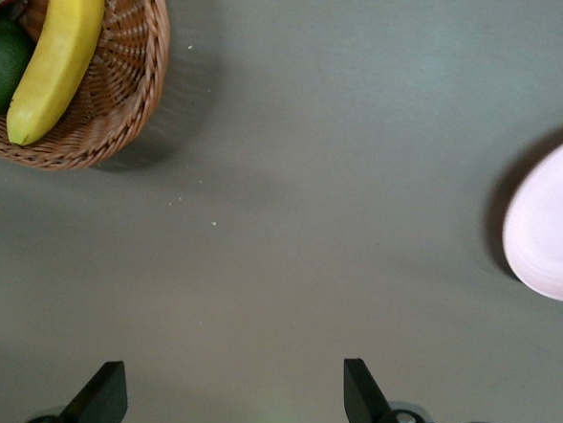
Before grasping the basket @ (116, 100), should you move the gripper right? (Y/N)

N

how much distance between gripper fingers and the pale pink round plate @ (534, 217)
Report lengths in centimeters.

37.7 centimeters

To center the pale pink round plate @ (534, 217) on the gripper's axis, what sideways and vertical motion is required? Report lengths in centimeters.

right by 30.1 centimeters, then up by 4.8 centimeters

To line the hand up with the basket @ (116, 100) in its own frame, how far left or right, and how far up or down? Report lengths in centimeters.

left by 12.7 centimeters, then up by 16.4 centimeters

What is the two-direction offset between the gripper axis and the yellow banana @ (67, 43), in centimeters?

left by 15.1 centimeters, then up by 20.1 centimeters

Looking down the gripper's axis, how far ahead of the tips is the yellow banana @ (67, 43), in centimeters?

17.3 centimeters

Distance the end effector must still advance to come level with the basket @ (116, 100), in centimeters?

21.7 centimeters

